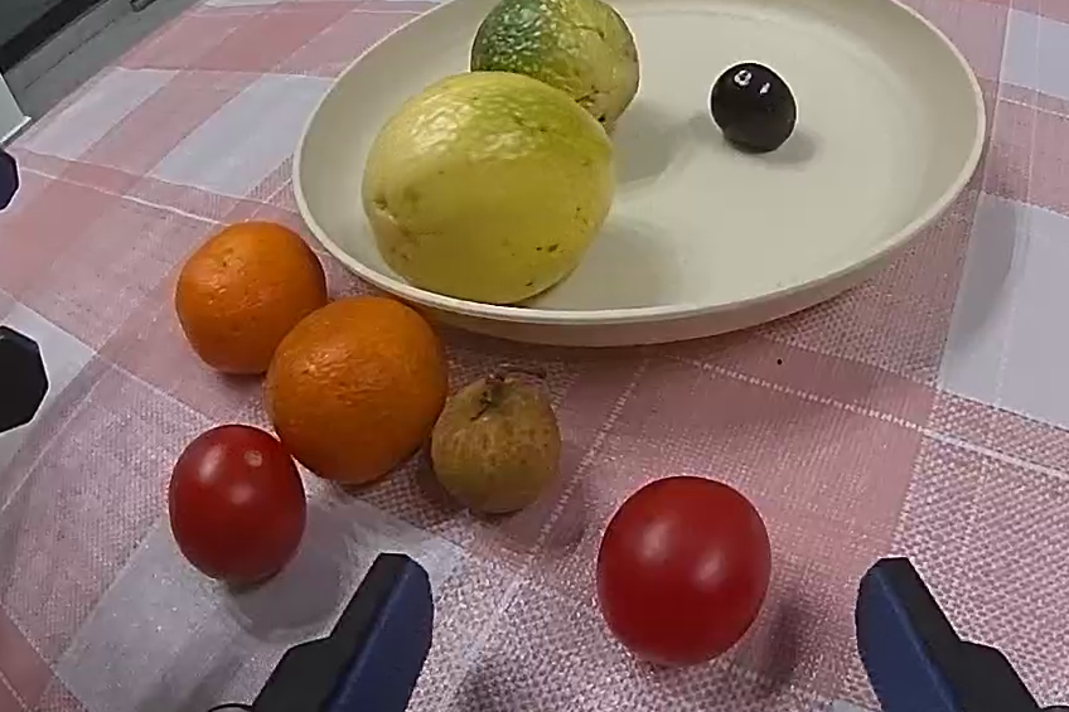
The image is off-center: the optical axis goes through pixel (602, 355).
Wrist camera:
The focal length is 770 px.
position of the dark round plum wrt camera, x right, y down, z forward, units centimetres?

(3.1, -7.3, 19.7)

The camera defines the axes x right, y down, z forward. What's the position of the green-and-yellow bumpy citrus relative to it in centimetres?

(-2.3, -9.2, 20.0)

